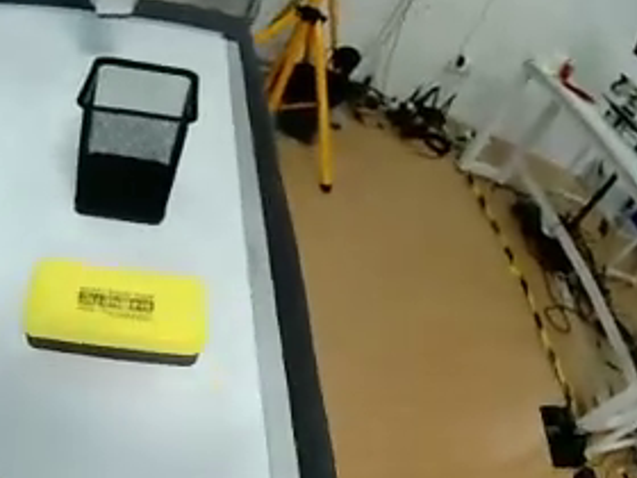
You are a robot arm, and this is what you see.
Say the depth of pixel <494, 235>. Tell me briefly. It's about 2.21 m away.
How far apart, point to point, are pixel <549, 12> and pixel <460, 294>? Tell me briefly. That's roughly 1.93 m.
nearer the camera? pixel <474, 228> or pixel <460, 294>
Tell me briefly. Pretty sure it's pixel <460, 294>.
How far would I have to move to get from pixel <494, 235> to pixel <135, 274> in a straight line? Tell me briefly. The distance is about 2.16 m.
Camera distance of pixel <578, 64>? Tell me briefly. About 2.72 m.
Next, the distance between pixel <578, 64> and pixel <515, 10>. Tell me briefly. About 0.67 m apart.
